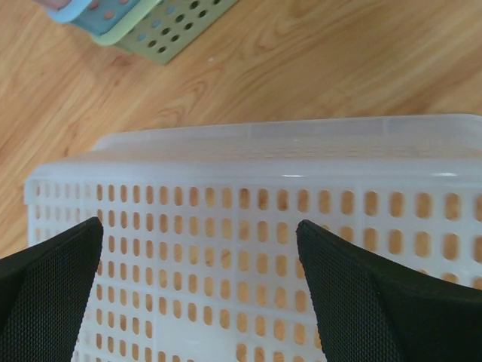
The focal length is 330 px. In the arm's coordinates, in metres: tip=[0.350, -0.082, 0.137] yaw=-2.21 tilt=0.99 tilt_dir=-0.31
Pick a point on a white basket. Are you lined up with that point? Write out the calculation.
White basket: at (199, 194)
Where the gripper would land if lowered straight down: (216, 222)
Offset right in the image ≈ -0.009 m
Offset up in the image ≈ 0.014 m
Image right, in the arm's axes = (cos(yaw), sin(yaw)) = (cos(-2.21), sin(-2.21)) = (-0.597, -0.803)
Image up, in the arm's axes = (-sin(yaw), cos(yaw)) = (0.803, -0.597)
Move = offset right * image right + offset up * image up = -0.009 * (-0.597, -0.803) + 0.014 * (0.803, -0.597) = (0.017, -0.001) m
New position = tip + move = (0.350, -0.082) + (0.017, -0.001) = (0.367, -0.083) m
Distance to move = sqrt(0.017^2 + (-0.001)^2) = 0.017 m
Lined up (within 0.02 m)? 0.017 < 0.02, so yes
